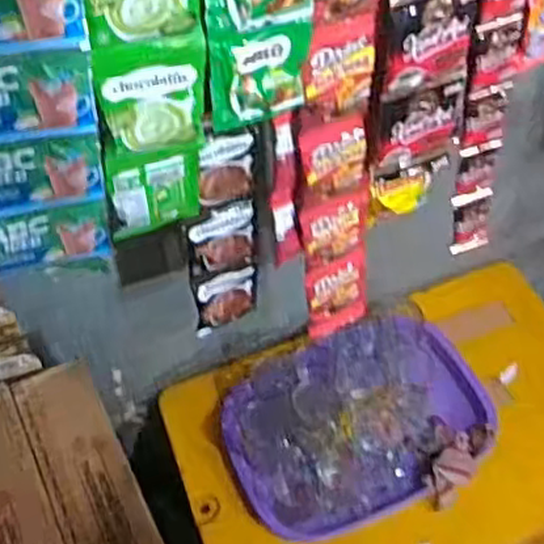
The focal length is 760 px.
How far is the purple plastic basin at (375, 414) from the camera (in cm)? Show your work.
Edges: (236, 481), (477, 379)
True size ~ 41.5 cm
Size in pixels = sqrt((477 - 236)**2 + (481 - 379)**2) = 262 px
Distance from the camera = focal length * true size / size in pixels = 760 * 41.5 / 262 = 120.4 cm
